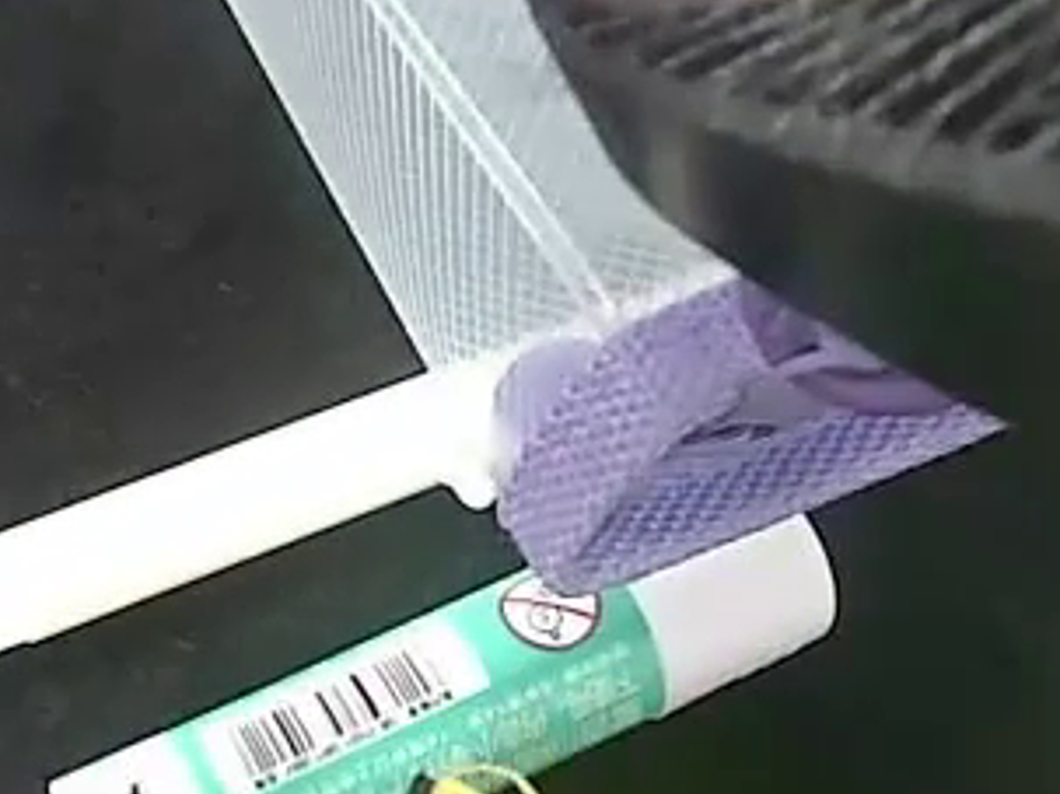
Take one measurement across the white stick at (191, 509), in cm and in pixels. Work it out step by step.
Actual span ≈ 1.4 cm
Opposite edges: (177, 467), (214, 576)
Span in the image = √((214 − 177)² + (576 − 467)²) = 115 px
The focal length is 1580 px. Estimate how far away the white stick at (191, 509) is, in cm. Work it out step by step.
Depth = focal length × actual span ÷ span in the image = 1580 × 1.4 ÷ 115 = 19.2 cm
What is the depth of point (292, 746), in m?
0.181
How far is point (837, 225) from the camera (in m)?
0.098
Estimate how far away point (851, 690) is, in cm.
19.9
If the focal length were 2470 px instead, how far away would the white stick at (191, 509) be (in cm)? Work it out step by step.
Depth = focal length × actual span ÷ span in the image = 2470 × 1.4 ÷ 115 = 30.1 cm
